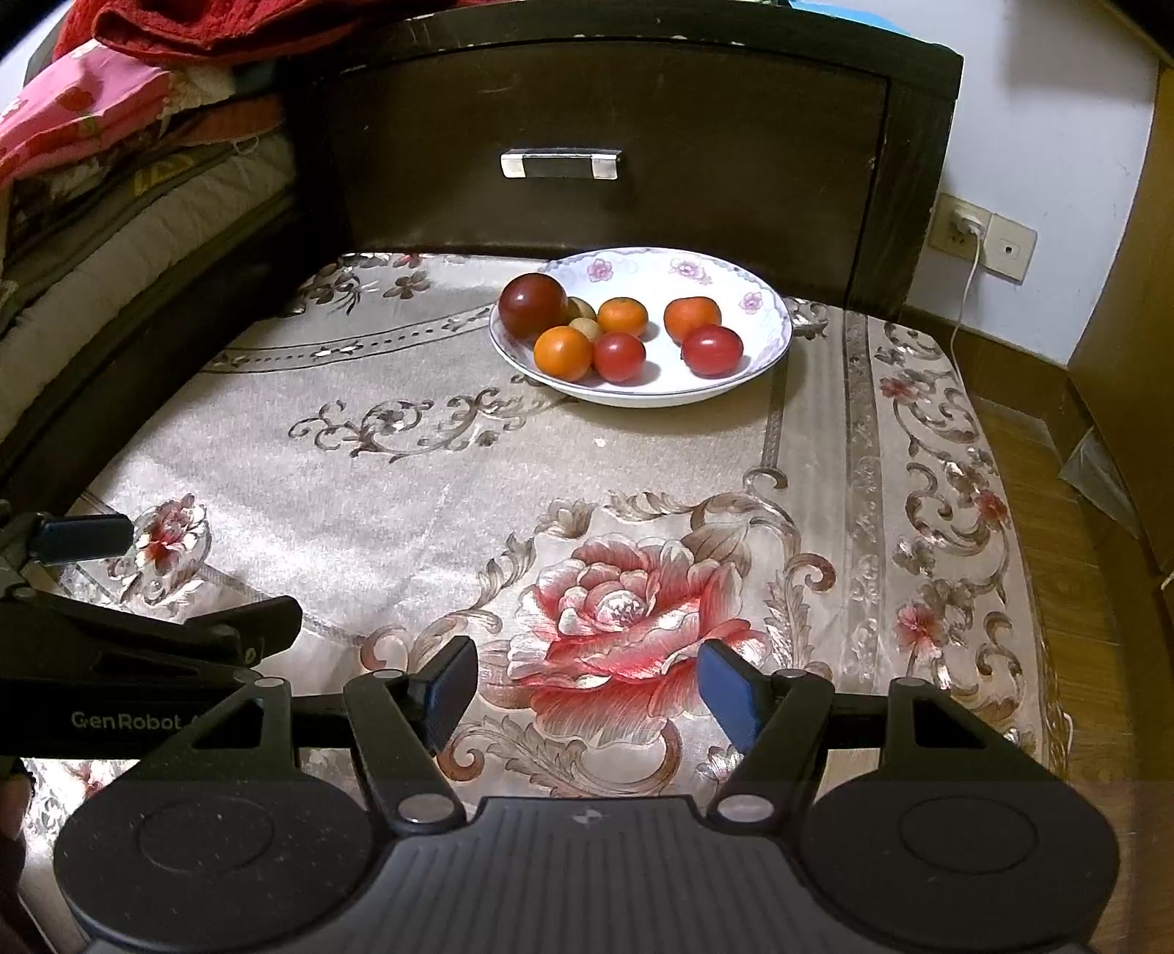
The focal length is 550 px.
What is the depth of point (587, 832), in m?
0.052
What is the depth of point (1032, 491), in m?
0.592
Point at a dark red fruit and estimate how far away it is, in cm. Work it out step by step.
Location: (534, 307)
Opposite edges: (501, 324), (563, 288)
Span in the image = √((563 − 501)² + (324 − 288)²) = 72 px
Actual span ≈ 4.1 cm
Depth = focal length × actual span / span in the image = 550 × 4.1 / 72 = 31.3 cm
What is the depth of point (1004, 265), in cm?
55.5
